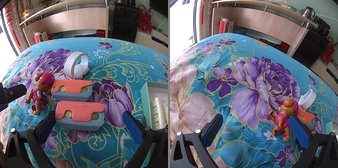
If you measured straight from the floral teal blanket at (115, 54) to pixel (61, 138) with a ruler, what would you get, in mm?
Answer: As the crow flies, the floral teal blanket at (115, 54) to pixel (61, 138) is 229 millimetres.
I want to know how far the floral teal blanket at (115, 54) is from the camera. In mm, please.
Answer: The depth of the floral teal blanket at (115, 54) is 197 millimetres.
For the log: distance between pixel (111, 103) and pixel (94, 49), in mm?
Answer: The distance from pixel (111, 103) to pixel (94, 49) is 167 millimetres.
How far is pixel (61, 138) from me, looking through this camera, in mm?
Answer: In camera coordinates, pixel (61, 138) has a depth of 95 millimetres.
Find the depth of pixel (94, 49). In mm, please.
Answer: Looking through the camera, pixel (94, 49) is about 220 millimetres away.
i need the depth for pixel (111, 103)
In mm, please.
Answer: Pixel (111, 103) lies at roughly 125 millimetres from the camera.
